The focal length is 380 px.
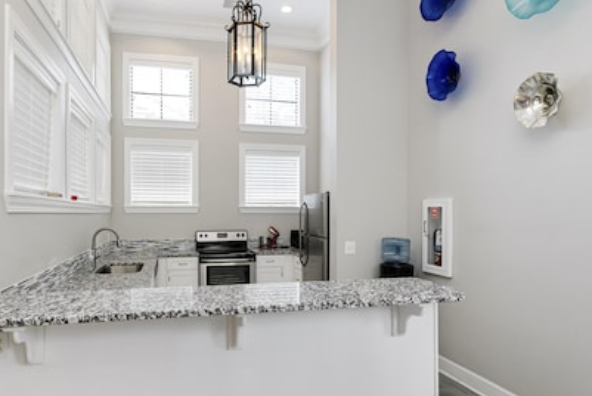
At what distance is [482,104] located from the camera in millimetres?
2897

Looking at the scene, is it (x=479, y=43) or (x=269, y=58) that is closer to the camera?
(x=479, y=43)

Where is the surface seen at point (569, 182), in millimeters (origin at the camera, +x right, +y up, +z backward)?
(1512, 83, -2317)

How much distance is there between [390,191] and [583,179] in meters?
1.52

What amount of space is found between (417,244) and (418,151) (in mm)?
827

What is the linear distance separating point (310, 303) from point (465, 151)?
2110 mm

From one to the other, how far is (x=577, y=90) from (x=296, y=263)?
325 centimetres

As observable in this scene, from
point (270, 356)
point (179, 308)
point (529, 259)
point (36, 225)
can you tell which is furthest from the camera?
point (529, 259)

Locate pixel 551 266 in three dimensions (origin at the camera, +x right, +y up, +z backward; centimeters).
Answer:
(149, -41, -241)

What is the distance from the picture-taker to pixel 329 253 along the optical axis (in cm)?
349

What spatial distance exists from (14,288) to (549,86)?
3.06 metres

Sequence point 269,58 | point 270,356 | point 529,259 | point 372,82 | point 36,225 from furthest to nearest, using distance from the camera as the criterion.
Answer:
point 269,58
point 372,82
point 529,259
point 36,225
point 270,356

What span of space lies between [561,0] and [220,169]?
3802mm

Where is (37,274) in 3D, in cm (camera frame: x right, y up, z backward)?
(-149, -44, -198)

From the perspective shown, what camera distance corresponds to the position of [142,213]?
473 cm

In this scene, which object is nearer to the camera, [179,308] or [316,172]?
[179,308]

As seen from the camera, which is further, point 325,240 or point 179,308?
point 325,240

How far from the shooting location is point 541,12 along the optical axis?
7.88ft

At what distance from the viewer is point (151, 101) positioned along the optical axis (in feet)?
15.9

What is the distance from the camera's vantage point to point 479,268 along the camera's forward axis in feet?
9.47

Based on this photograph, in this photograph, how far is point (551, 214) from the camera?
7.91 feet

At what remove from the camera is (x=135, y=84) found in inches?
187

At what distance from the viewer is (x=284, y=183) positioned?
537 centimetres
